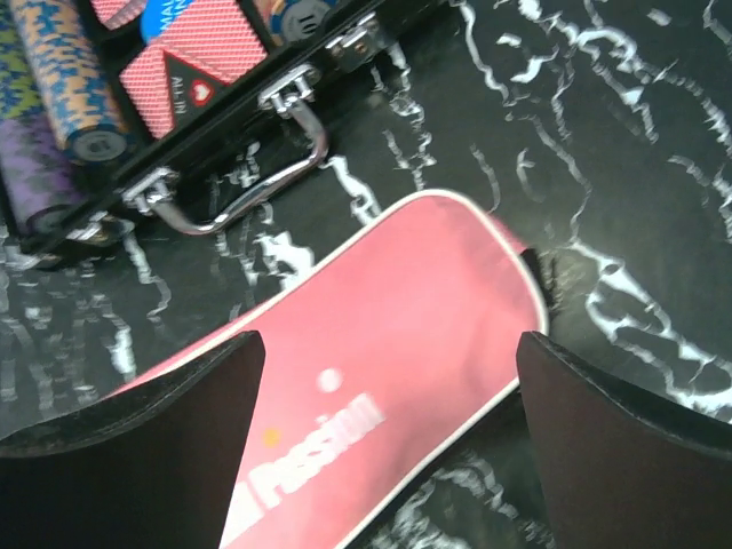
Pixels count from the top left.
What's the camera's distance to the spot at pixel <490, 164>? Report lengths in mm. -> 245 mm
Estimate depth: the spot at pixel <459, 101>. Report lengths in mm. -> 255 mm
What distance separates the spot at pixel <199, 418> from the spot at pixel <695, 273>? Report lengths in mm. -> 207 mm
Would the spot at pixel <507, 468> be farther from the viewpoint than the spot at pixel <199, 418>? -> yep
